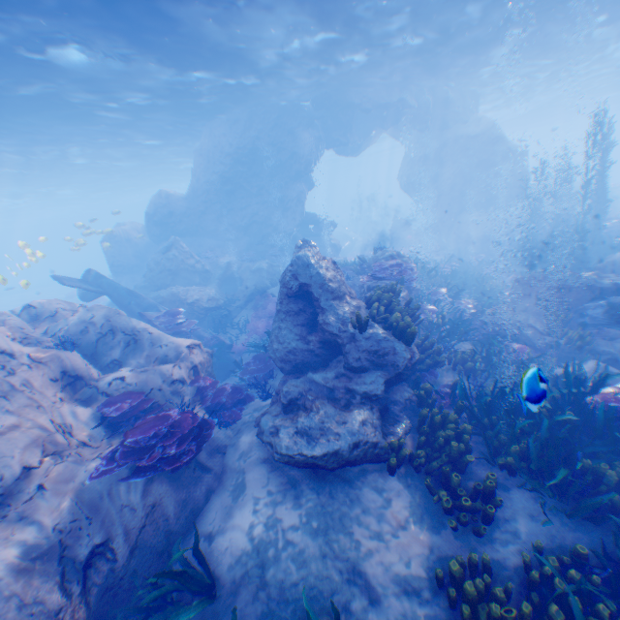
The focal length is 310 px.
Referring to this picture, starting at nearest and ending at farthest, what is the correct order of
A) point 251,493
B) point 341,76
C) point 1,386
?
point 251,493
point 1,386
point 341,76

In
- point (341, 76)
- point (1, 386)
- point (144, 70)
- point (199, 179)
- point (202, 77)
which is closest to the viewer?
point (1, 386)

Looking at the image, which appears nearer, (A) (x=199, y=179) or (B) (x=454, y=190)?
(A) (x=199, y=179)

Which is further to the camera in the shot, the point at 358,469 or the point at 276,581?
the point at 358,469

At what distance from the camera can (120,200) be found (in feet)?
201

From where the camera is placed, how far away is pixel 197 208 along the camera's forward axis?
76.7 ft

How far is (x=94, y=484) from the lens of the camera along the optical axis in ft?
18.3

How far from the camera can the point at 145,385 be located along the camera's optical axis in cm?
795

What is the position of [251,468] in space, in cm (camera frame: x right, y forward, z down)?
(-118, 625, 320)

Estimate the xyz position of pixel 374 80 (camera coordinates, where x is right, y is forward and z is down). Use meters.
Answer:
(4.16, 20.03, -14.80)

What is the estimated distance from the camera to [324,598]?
4.43 m

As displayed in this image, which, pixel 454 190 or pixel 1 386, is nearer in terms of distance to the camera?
pixel 1 386

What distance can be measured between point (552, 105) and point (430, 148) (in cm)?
2469

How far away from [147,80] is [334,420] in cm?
1819

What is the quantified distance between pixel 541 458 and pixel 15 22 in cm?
1868

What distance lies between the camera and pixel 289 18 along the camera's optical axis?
1209cm

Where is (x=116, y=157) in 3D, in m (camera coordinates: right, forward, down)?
(-17.79, 28.53, -14.04)

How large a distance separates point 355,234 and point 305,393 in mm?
37660

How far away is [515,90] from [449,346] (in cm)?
3075

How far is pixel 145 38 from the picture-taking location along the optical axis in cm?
1184

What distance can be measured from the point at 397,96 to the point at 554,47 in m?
9.61

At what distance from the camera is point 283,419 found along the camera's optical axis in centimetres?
665

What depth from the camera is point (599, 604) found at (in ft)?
12.4
